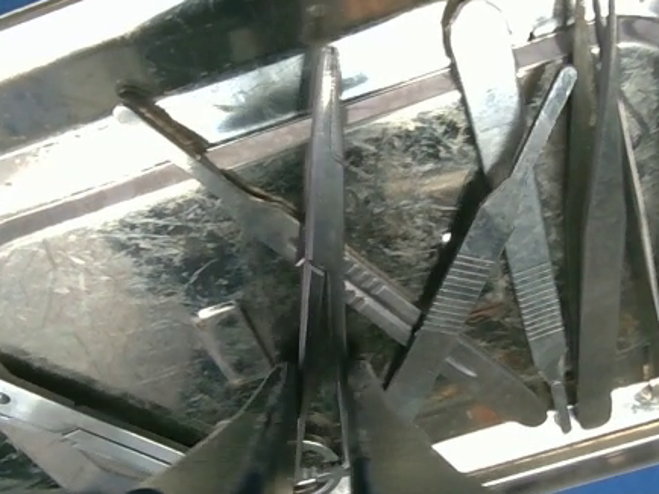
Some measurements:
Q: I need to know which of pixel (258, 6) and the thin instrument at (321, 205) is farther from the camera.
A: Looks like the thin instrument at (321, 205).
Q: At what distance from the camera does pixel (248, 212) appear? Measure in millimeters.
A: Pixel (248, 212) sits about 125 mm away.
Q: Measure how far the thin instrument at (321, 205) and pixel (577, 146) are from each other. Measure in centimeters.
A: It's about 5.5 cm.
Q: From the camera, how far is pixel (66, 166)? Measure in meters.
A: Somewhere near 0.117 m.
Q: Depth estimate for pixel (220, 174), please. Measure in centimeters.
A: Maybe 12.0 cm.
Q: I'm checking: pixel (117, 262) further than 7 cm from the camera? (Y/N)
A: Y
